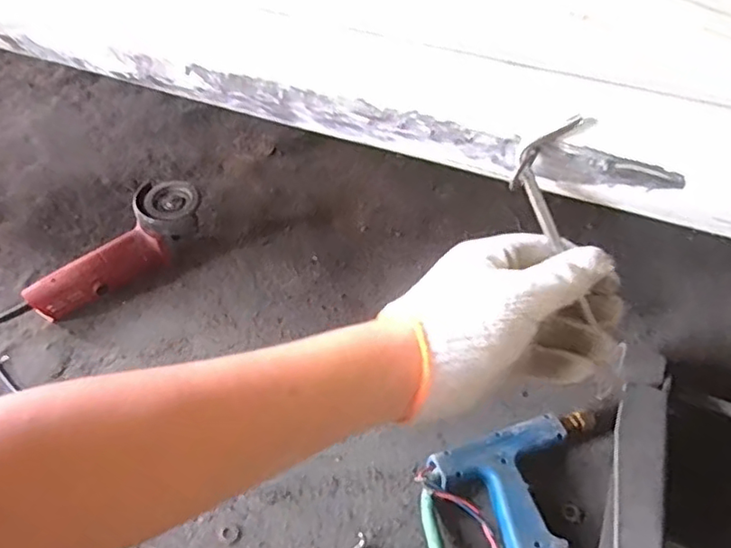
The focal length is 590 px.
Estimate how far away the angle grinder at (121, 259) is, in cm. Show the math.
Edge pixels: (47, 319), (196, 188)
Physical size ≈ 28.5 cm
Apparent size = √((196 − 47)² + (319 − 188)²) = 198 px
Depth = focal length × physical size ÷ apparent size = 590 × 28.5 ÷ 198 = 84.9 cm
